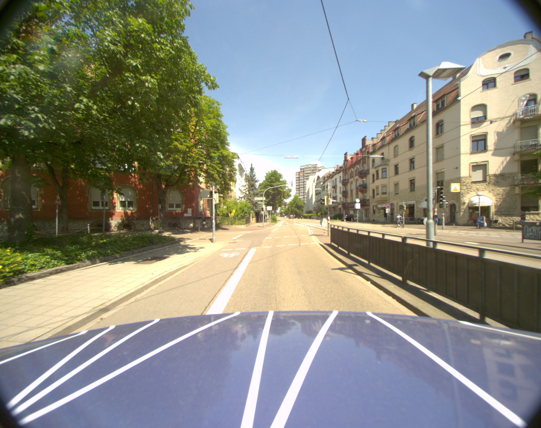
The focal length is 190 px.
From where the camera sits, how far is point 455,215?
23.6m

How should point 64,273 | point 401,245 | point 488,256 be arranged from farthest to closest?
point 401,245, point 488,256, point 64,273

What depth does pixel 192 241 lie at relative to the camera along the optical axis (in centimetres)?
1325

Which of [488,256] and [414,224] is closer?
[488,256]

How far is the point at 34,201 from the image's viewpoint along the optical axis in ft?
50.3

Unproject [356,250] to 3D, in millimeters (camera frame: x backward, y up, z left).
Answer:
(-5935, -1079, -2666)

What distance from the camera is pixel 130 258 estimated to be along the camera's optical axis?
7.23 meters

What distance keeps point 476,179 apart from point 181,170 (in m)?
32.9

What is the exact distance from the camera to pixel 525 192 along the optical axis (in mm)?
20093

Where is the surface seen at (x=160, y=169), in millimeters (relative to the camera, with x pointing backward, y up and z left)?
(-5638, 1388, 3293)

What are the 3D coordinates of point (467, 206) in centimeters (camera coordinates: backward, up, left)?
(-2241, 116, -2306)

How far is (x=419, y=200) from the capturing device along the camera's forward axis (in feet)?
95.2

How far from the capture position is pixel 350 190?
54.8 m

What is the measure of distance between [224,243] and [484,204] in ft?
91.9

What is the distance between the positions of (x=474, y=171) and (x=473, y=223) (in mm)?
6137

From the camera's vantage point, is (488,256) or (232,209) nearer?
(488,256)

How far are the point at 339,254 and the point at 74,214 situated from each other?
73.7 ft

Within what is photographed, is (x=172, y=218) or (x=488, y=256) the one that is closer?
(x=488, y=256)

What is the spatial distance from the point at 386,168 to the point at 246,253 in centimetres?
3792

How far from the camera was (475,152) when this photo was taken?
25.9 meters

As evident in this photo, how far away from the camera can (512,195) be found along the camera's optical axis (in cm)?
2058

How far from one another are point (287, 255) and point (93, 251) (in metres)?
7.35

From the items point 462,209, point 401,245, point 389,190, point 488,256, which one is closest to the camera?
point 488,256
